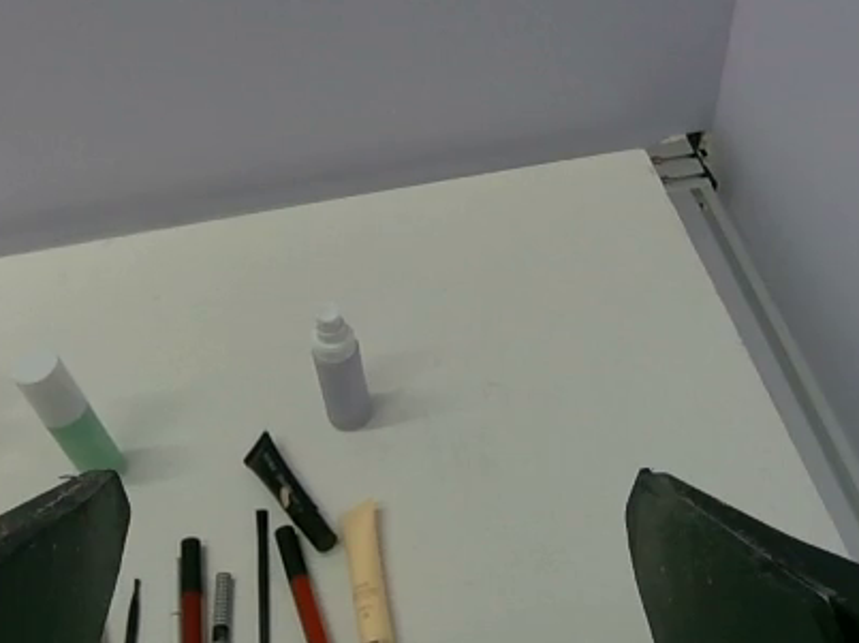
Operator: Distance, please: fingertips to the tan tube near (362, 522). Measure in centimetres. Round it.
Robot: 38 centimeters
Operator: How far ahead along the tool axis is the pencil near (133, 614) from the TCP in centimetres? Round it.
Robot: 14 centimeters
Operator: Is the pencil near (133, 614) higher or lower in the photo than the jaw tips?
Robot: lower
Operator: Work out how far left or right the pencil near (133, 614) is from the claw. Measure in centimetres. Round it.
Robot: left: 15 centimeters
